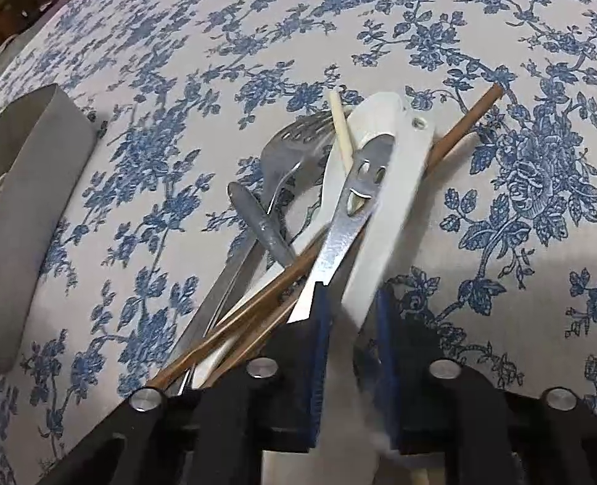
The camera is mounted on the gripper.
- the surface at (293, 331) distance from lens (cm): 10
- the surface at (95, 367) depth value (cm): 17
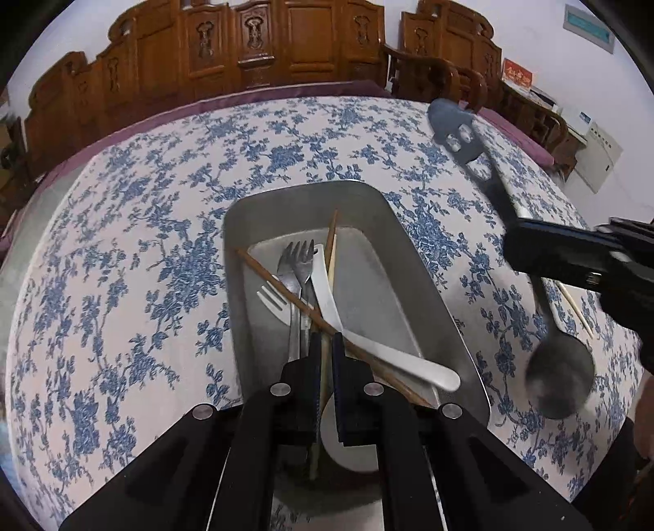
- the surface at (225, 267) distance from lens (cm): 15
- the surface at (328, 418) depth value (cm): 12
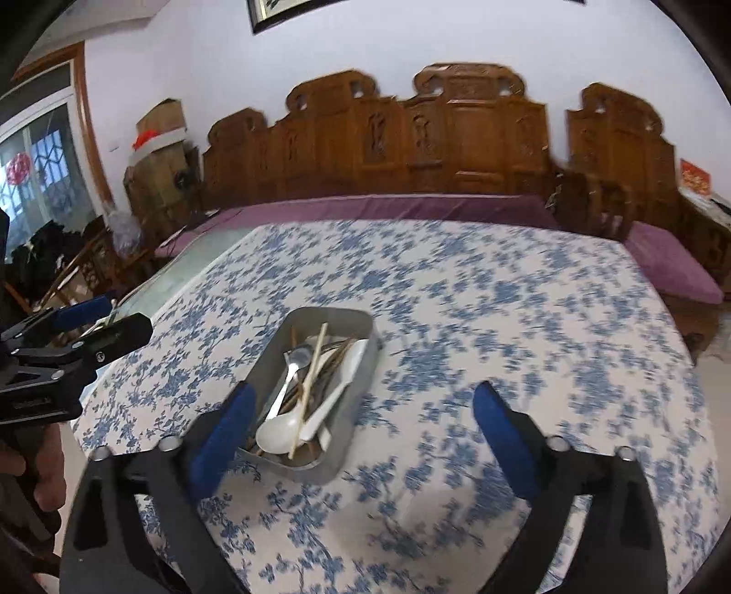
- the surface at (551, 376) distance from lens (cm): 28
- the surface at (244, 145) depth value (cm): 143
